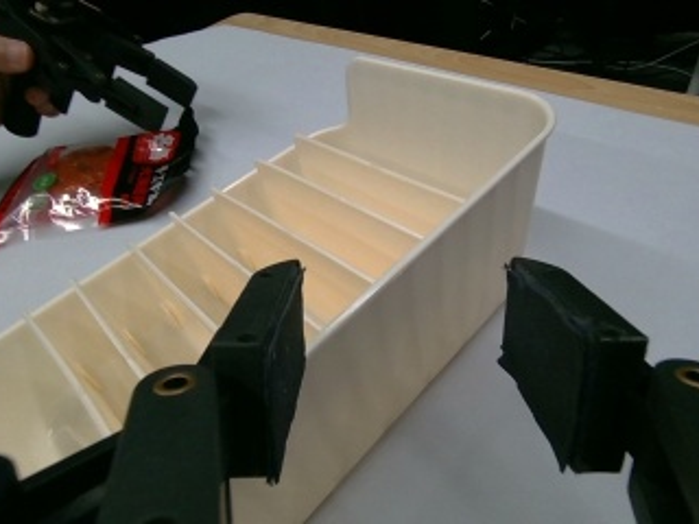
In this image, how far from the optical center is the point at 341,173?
244 millimetres

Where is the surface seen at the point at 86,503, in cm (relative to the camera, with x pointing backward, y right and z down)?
(-6.2, -3.4, 3.1)

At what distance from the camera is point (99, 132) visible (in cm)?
44.8

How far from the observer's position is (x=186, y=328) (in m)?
0.247

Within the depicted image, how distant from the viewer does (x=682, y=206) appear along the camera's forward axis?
253 mm

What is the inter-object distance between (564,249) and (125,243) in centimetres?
27.2

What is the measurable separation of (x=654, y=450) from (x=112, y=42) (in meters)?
0.425

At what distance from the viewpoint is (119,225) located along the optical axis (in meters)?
0.335

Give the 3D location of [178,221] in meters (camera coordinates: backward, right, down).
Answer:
(-0.226, -0.080, -0.019)

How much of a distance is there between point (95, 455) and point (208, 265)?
0.589ft

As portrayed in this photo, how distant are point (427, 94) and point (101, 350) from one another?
194 millimetres

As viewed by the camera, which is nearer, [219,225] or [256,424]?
[256,424]

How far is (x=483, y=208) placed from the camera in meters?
0.155

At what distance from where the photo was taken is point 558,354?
0.075 m

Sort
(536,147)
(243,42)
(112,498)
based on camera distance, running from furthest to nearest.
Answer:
1. (243,42)
2. (536,147)
3. (112,498)

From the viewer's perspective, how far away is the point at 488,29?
168.0cm

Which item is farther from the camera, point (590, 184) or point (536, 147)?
point (590, 184)
